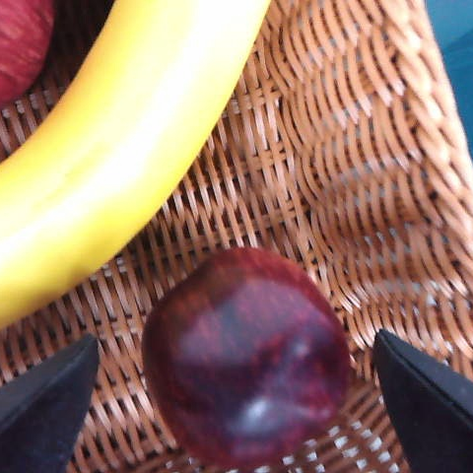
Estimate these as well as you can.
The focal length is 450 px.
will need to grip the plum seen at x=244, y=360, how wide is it Around 2.1 in across.
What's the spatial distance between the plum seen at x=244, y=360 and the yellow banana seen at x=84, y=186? approx 2.5 in
